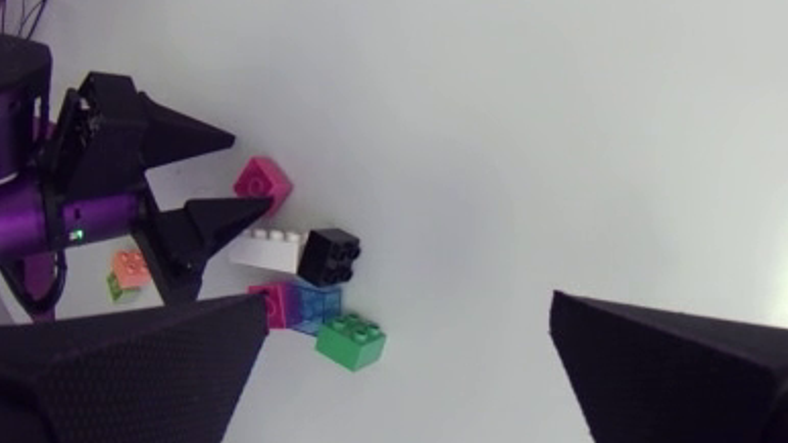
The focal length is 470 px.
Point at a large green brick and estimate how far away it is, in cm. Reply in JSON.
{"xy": [348, 341], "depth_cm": 26.5}
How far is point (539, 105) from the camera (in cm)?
25.5
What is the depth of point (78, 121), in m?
0.189
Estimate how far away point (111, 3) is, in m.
0.490
